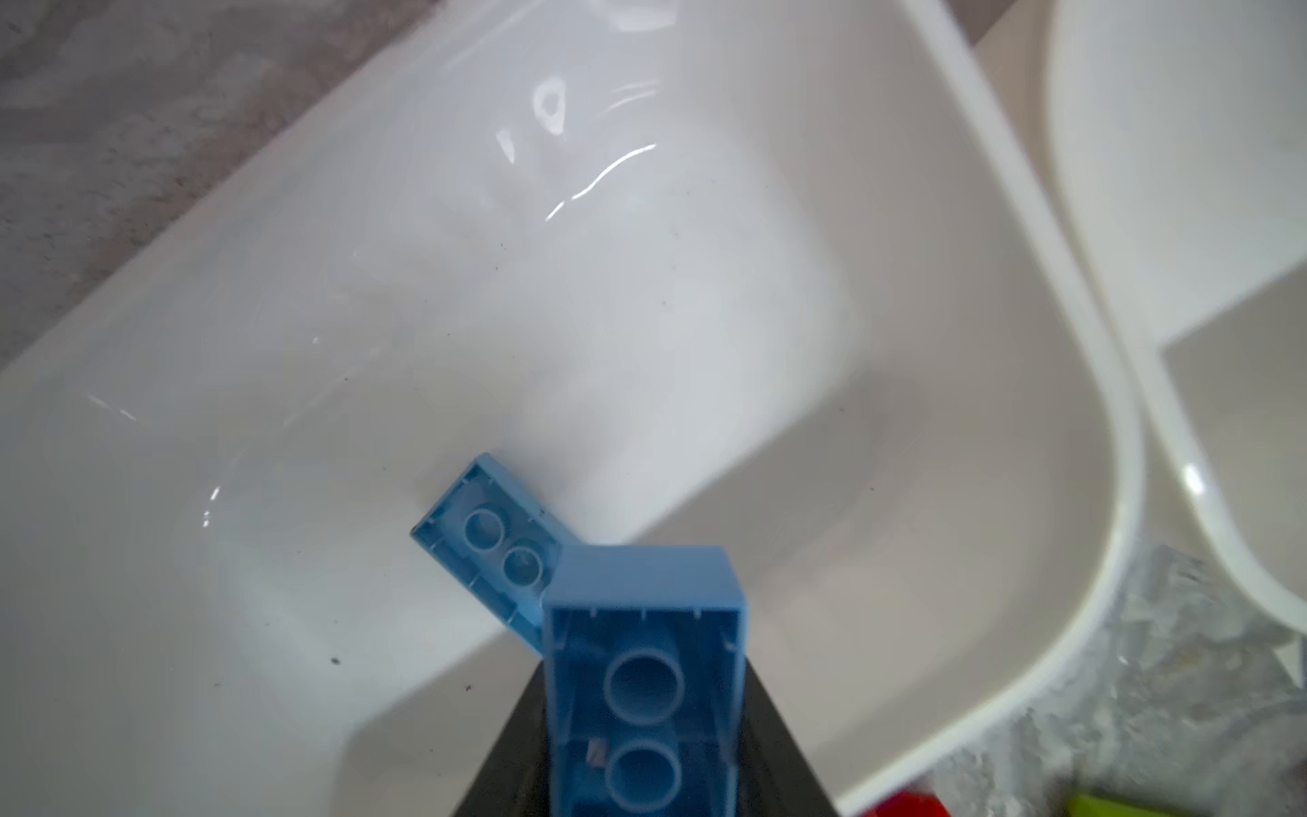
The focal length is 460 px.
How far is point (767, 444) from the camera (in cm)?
14.9
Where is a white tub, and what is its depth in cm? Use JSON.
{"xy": [669, 250], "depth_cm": 13.9}
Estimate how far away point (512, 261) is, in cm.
13.7
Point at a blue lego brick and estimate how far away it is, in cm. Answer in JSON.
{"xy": [647, 611], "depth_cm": 7.3}
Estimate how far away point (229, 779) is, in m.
0.131
